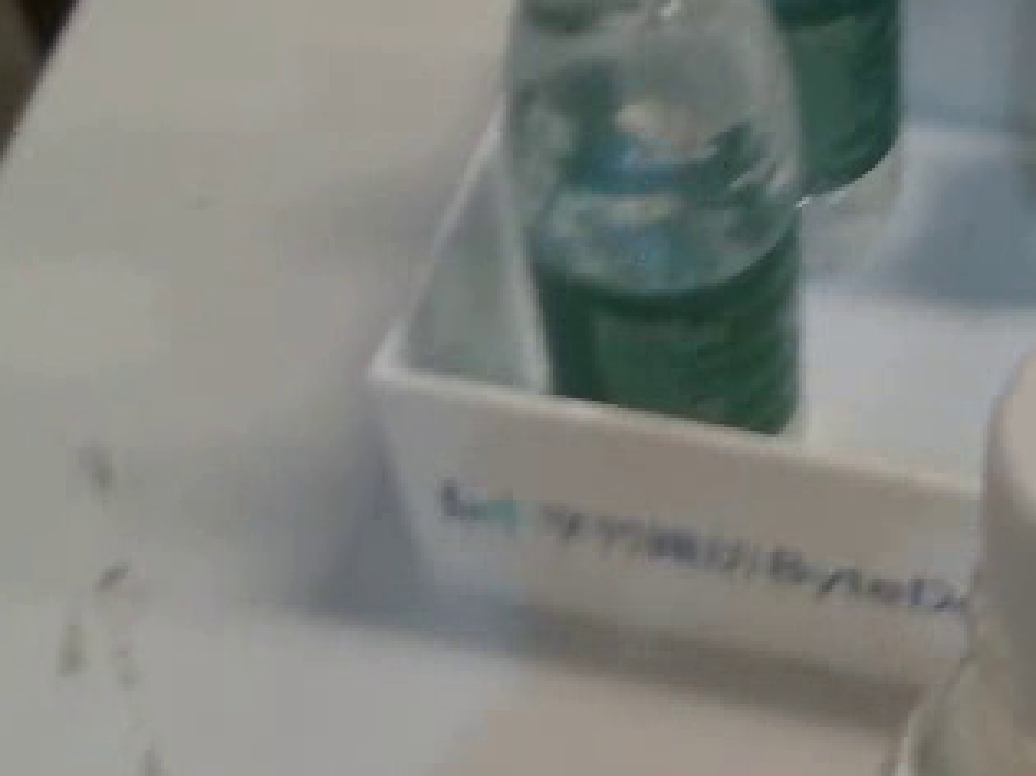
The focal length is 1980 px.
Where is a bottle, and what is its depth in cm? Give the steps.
Position in the image: (652, 93)
Edge pixels: (508, 124), (797, 124)
Apparent span = 797 - 508 = 289 px
Physical span ≈ 5.8 cm
Depth = focal length * physical span / apparent span = 1980 * 5.8 / 289 = 39.7 cm
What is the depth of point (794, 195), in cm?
41.6
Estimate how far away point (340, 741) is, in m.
0.46
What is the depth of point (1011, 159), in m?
0.56
